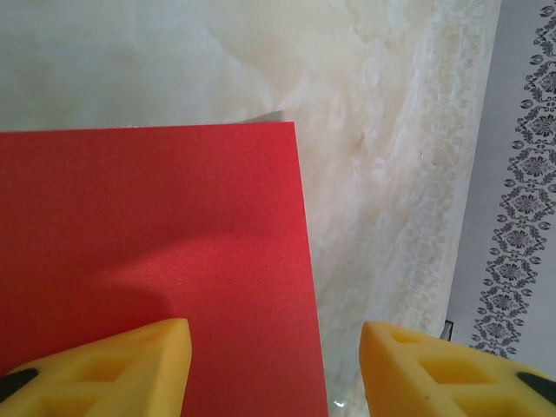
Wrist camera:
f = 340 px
From the viewpoint of this photo, the spot at pixel (440, 183) is 13 inches away.
The range from the camera to the spot at pixel (501, 257) is 22 inches.
From the look of it, the spot at pixel (472, 193) is 22 inches from the camera.
Between the spot at pixel (81, 215) and the spot at pixel (392, 162), the one lying at greater depth is the spot at pixel (392, 162).
Between the spot at pixel (428, 148) and the spot at pixel (460, 248), the nearer to the camera turns out to be the spot at pixel (428, 148).
In the real scene, the spot at pixel (440, 183) and the spot at pixel (472, 193) are separated by 11 inches, point to point.
